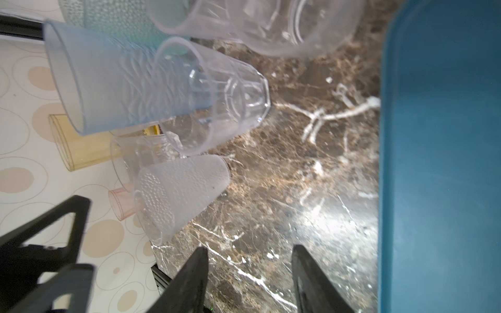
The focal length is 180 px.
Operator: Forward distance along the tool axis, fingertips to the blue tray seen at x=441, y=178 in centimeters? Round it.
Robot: 4cm.
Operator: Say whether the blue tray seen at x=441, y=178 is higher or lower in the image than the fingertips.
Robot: Higher.
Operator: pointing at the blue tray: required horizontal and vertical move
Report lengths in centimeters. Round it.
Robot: Right by 13cm, then up by 2cm.
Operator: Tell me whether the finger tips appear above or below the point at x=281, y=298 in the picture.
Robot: Above.
